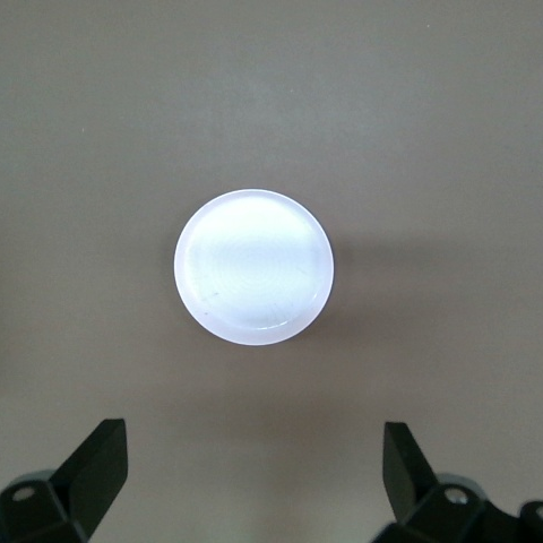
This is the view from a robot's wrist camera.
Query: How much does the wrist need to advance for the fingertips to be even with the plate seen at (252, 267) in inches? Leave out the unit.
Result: 14.3
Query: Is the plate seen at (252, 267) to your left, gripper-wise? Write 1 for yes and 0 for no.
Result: 1
